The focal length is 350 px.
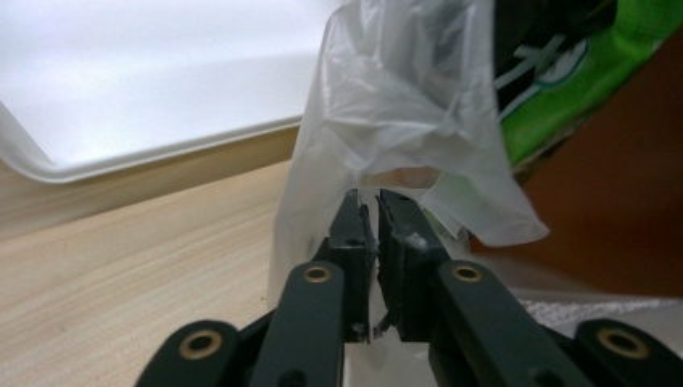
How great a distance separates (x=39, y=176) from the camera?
0.14m

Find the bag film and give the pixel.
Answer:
(403, 121)

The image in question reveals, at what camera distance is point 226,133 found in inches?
6.85

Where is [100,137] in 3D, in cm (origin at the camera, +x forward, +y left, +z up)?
(18.3, 12.7, 3.0)

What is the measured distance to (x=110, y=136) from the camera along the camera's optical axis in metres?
0.18

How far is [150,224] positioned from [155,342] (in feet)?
0.17

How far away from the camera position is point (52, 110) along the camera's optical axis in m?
0.18

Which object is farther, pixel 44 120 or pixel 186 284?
pixel 44 120

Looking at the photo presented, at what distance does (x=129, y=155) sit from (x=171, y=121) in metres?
0.05

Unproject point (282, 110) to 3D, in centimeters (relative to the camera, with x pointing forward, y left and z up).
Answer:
(22.8, 3.8, 5.4)

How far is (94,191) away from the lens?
0.17 m

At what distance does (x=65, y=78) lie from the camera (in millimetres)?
200

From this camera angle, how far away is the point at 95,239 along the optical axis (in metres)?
0.15

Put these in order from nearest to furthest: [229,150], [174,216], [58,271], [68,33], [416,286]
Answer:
[416,286], [58,271], [174,216], [229,150], [68,33]

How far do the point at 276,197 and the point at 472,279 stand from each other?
0.449 feet

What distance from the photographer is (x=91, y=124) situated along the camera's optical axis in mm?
186

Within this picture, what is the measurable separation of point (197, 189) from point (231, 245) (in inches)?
1.45
